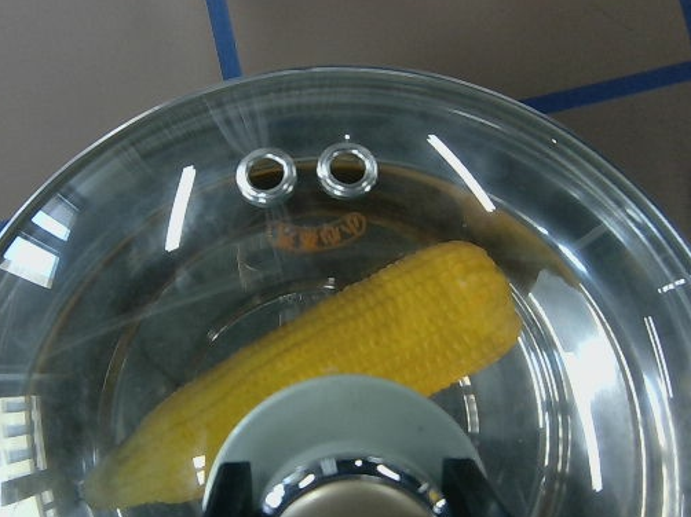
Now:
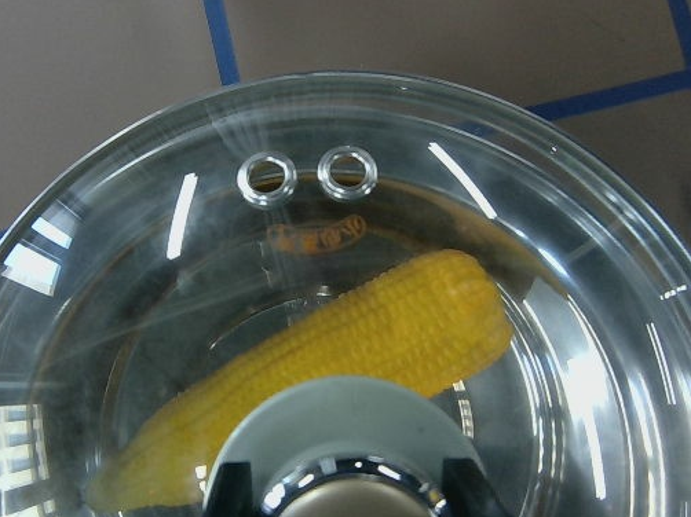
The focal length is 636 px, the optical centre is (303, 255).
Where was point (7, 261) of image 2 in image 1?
[6, 254]
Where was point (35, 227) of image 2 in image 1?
[34, 220]
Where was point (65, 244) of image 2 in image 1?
[63, 236]
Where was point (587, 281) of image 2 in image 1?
[597, 272]
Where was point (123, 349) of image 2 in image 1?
[125, 342]
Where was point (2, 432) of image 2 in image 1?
[0, 423]
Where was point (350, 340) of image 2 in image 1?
[357, 332]
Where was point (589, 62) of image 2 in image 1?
[597, 52]
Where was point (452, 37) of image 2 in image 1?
[458, 26]
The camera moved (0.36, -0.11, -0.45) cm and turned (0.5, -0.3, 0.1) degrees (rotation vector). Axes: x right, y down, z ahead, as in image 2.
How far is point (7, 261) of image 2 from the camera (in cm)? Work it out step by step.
Match in image 1: (6, 254)
Lens distortion: small
Corrected for the turn = (6, 254) rotated by (-0.5, 0.3, -0.1) degrees = (10, 260)
Parallax in x = 10 - 7 = 3 px, too small to triangulate
Depth ≈ 19.0 cm
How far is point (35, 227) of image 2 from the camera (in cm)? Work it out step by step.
Match in image 1: (34, 220)
Lens distortion: small
Corrected for the turn = (34, 220) rotated by (-0.5, 0.3, -0.1) degrees = (38, 226)
Parallax in x = 38 - 35 = 3 px, too small to triangulate
Depth ≈ 19.2 cm
